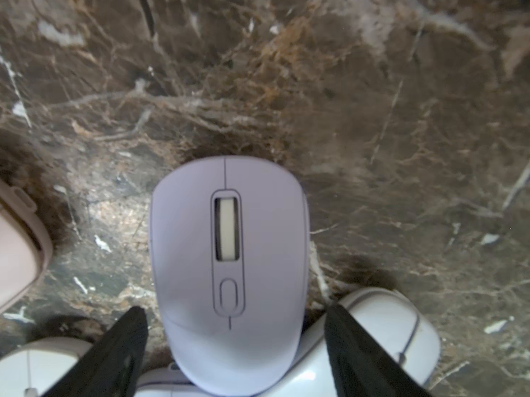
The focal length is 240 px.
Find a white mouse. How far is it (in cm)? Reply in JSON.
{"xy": [229, 217], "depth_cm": 8.2}
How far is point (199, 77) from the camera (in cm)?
8.9
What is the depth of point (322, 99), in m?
0.092
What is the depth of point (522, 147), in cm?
9.7
